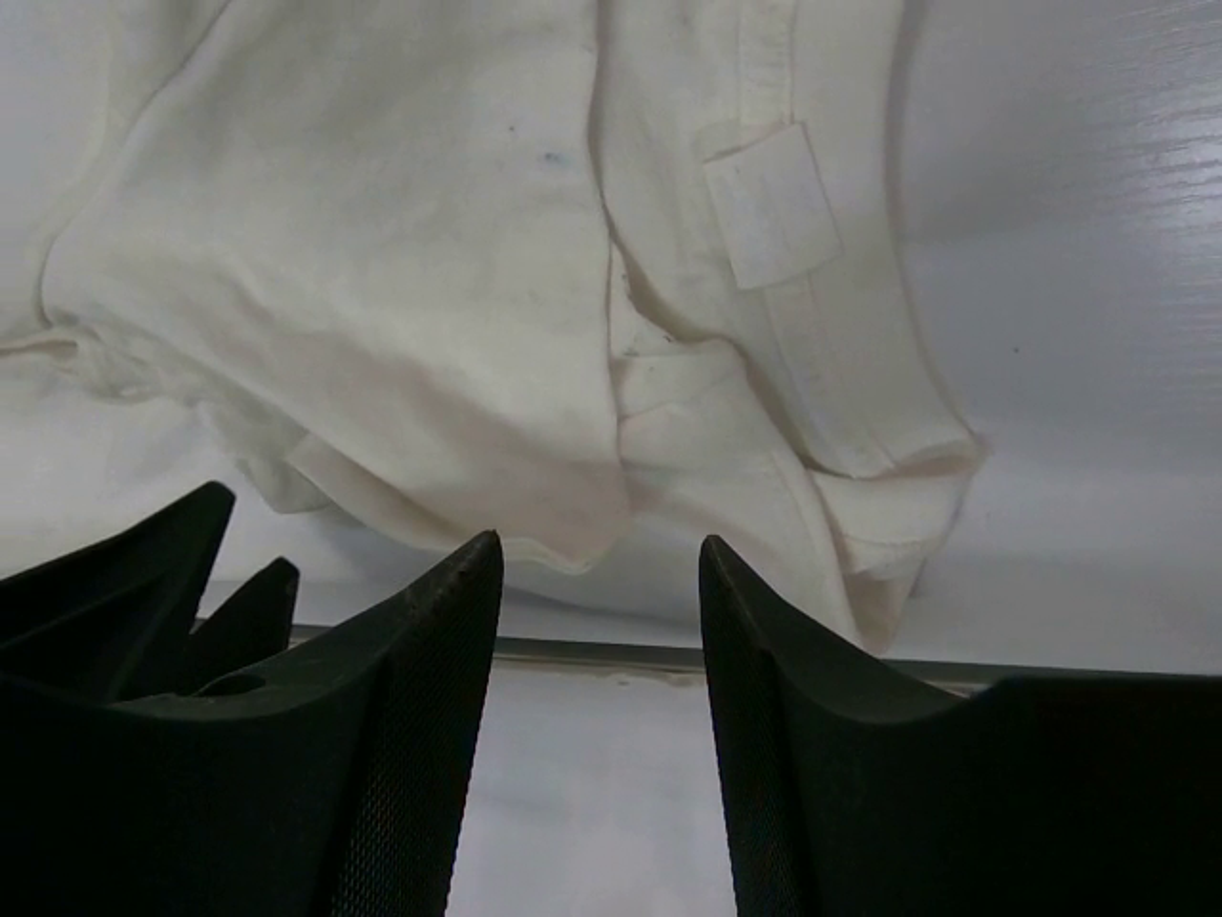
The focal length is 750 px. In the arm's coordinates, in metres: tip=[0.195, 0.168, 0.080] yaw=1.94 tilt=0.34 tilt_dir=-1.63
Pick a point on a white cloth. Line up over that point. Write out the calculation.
White cloth: at (350, 228)
Spot straight below the gripper: (683, 370)
Offset right in the image ≈ -0.090 m
Offset up in the image ≈ 0.028 m
Image right, in the arm's axes = (cos(yaw), sin(yaw)) = (cos(1.94), sin(1.94)) = (-0.361, 0.933)
Image up, in the arm's axes = (-sin(yaw), cos(yaw)) = (-0.933, -0.361)
Move = offset right × image right + offset up × image up = -0.090 × (-0.361, 0.933) + 0.028 × (-0.933, -0.361) = (0.006, -0.094) m
New position = tip + move = (0.195, 0.168) + (0.006, -0.094) = (0.201, 0.074) m
Distance to move = √(0.006² + (-0.094)²) = 0.094 m
Lined up before the move (within 0.02 m)? 0.094 ≥ 0.02, so no
